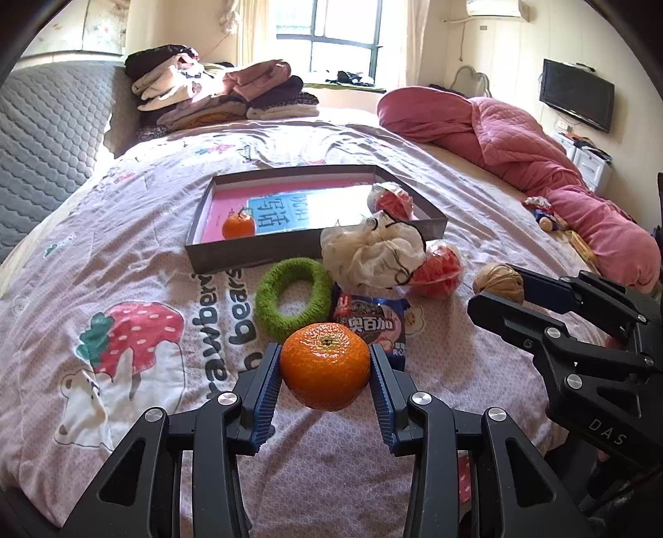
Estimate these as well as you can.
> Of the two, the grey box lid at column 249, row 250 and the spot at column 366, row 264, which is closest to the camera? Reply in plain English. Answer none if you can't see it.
The spot at column 366, row 264 is nearer the lens.
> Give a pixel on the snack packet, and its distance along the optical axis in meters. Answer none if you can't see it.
column 373, row 323, 0.18 meters
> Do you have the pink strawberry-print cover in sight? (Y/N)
Y
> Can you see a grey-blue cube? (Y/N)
N
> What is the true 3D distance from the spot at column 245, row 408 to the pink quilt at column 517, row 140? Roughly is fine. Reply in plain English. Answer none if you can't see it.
It's about 0.90 meters.
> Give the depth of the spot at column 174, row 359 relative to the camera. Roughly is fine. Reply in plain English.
0.16 meters, roughly.
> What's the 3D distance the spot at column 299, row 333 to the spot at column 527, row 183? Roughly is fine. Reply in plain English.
The distance is about 0.82 meters.
